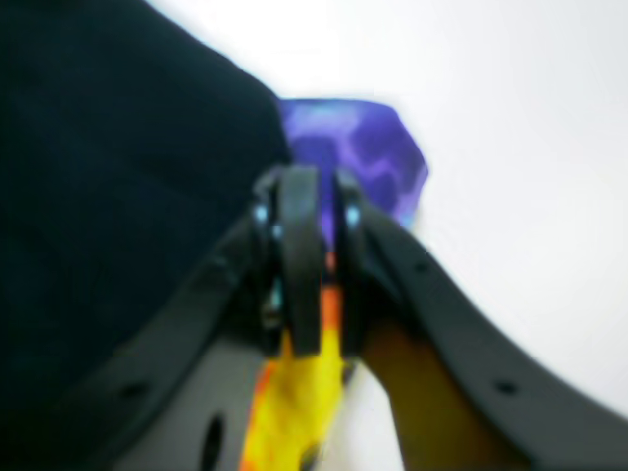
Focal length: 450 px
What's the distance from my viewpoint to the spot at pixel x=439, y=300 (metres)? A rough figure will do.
Roughly 0.07 metres.
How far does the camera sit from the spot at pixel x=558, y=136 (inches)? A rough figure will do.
Maybe 8 inches.
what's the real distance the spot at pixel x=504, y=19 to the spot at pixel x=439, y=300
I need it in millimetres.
Close to 194 millimetres.
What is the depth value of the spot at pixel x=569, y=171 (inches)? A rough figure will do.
The spot at pixel x=569, y=171 sits about 8 inches away.
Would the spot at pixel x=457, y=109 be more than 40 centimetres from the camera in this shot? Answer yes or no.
No
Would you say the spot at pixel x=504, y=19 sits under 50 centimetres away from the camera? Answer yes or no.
Yes
